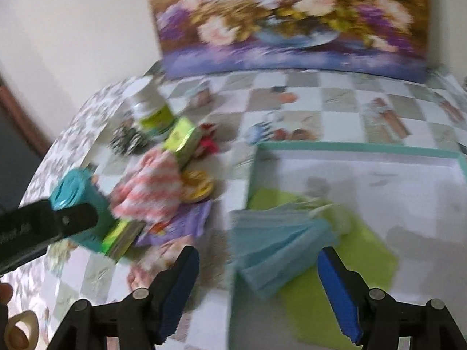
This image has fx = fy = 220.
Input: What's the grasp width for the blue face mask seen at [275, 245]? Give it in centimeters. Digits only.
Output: 6.8
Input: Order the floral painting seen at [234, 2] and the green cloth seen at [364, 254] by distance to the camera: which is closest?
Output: green cloth
